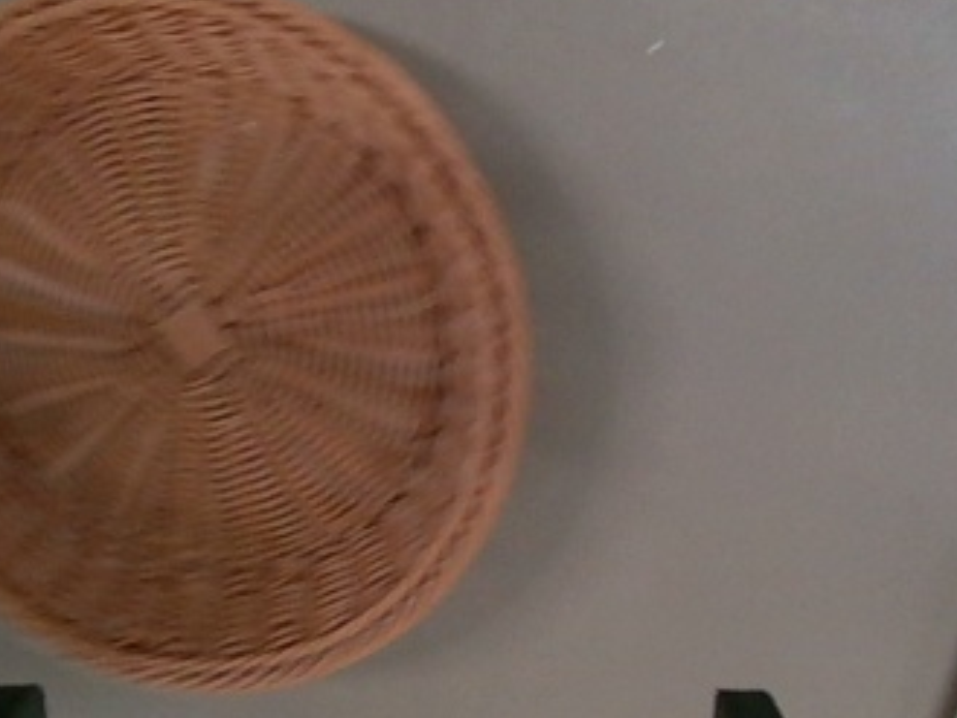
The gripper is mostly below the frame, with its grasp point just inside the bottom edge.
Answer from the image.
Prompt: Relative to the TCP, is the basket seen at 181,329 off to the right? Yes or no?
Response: No.

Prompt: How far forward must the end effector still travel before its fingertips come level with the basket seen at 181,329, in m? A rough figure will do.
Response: 0.33 m.

